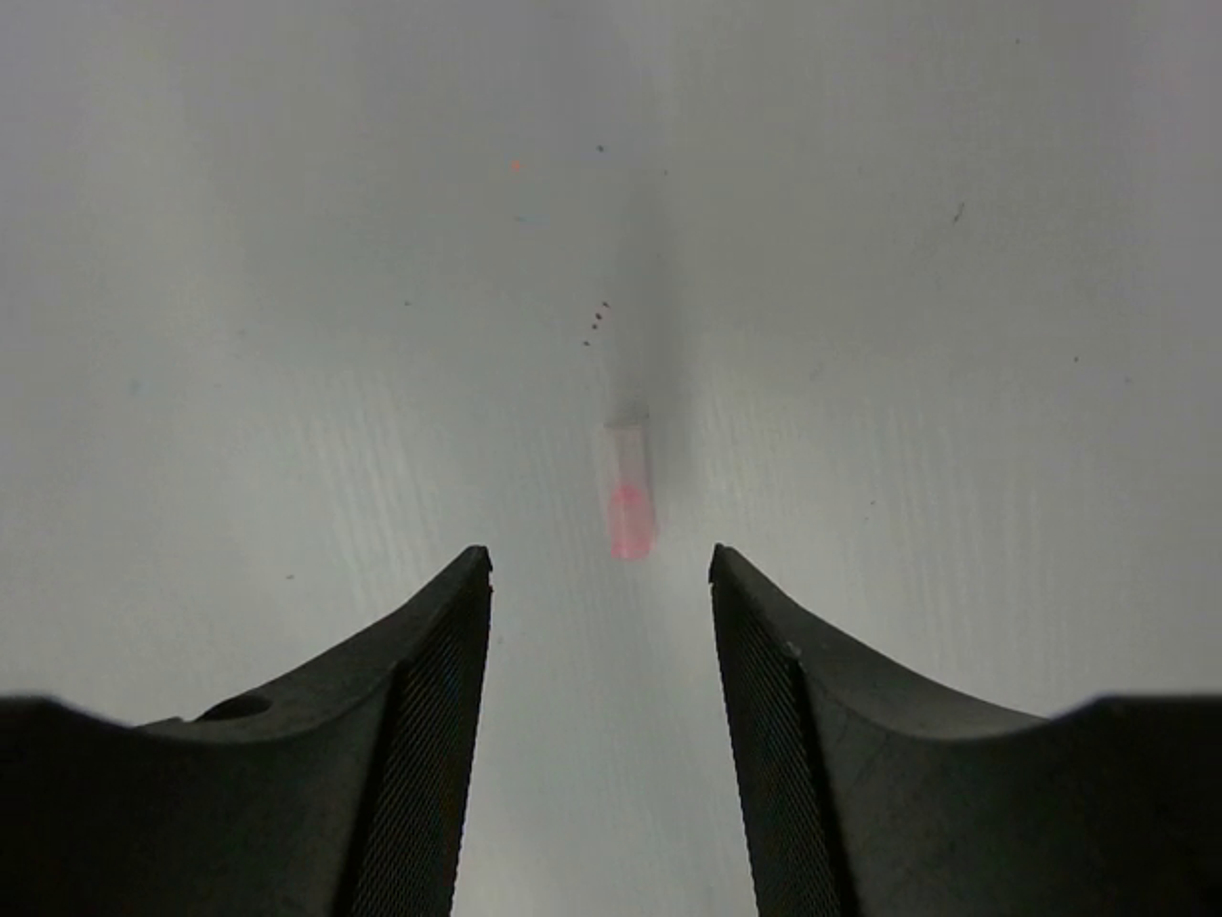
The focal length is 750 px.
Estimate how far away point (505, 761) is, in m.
0.256
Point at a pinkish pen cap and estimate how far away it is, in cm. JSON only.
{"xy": [625, 497], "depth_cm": 23.6}
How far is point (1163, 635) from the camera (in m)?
0.246
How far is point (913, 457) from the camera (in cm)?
23.3
